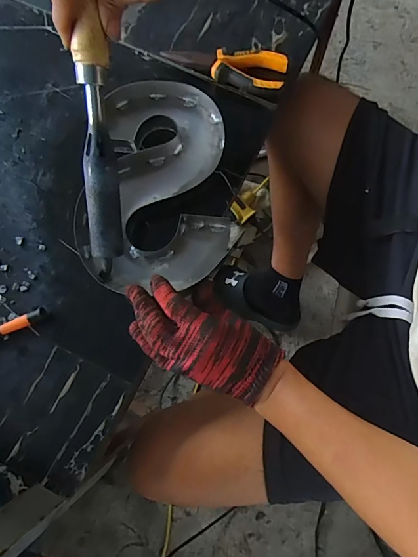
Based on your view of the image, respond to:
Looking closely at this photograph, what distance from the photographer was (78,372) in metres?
0.40

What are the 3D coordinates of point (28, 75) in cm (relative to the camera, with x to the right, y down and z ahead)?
(-22.6, -25.5, 48.0)

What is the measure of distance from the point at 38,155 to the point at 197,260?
9.13 inches

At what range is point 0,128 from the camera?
18.36 inches

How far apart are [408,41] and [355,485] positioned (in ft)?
4.50

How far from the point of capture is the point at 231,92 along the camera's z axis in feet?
1.55

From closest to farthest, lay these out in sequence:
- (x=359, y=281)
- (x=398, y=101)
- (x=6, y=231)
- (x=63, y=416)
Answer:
(x=63, y=416) < (x=6, y=231) < (x=359, y=281) < (x=398, y=101)

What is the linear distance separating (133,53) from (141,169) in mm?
163

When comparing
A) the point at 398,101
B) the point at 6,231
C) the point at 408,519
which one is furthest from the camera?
the point at 398,101

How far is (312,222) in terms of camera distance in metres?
0.68

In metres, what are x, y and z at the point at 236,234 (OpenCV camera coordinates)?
(0.069, -0.109, 0.928)

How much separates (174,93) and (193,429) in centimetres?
40.4

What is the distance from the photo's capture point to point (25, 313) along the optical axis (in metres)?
0.40

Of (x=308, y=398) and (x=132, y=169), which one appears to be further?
(x=132, y=169)

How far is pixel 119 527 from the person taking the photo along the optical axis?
880mm

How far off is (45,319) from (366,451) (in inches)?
13.65

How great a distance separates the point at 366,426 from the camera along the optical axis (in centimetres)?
35.1

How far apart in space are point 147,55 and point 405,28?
3.696 feet

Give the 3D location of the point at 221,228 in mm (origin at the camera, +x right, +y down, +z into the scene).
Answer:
(14, -57, 430)

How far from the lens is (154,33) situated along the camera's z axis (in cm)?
48.4

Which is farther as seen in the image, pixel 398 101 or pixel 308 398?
pixel 398 101

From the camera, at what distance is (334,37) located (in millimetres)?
1179

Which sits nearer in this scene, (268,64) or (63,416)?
(63,416)
